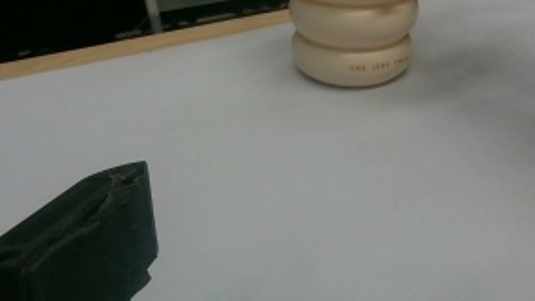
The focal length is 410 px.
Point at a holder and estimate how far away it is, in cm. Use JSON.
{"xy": [352, 15], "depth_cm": 28.8}
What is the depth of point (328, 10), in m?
0.291
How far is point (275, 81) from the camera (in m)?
0.339
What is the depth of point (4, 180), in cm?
24.5
